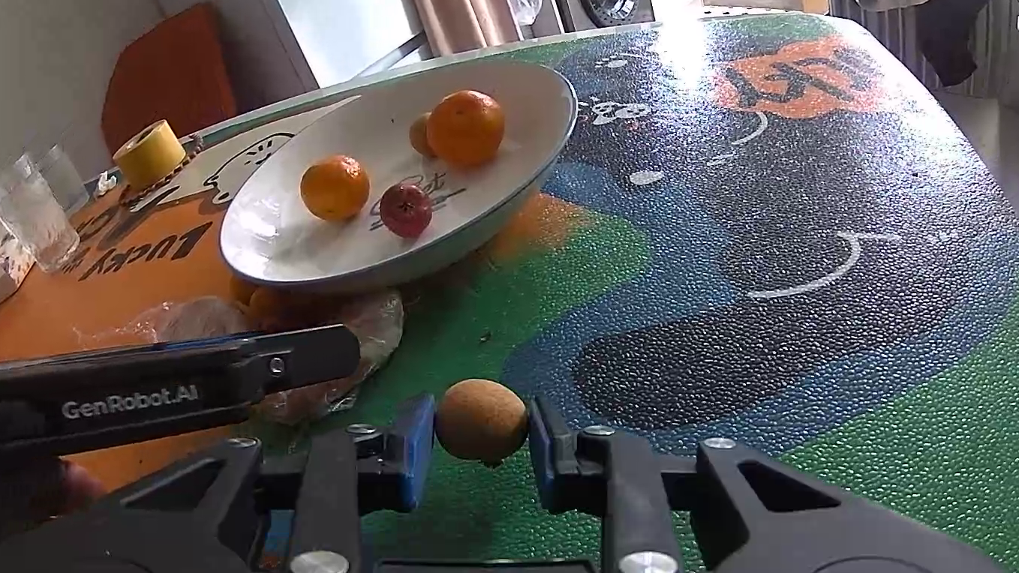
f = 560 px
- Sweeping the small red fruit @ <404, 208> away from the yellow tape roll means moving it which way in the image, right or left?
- right
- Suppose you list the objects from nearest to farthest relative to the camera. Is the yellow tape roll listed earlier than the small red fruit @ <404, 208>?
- no
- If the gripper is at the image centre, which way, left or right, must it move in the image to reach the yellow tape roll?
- left
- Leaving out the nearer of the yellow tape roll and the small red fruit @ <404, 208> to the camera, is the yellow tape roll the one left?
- yes
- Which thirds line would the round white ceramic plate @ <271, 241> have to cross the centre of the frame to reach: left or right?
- right
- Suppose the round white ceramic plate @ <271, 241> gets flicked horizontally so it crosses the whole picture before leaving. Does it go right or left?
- right
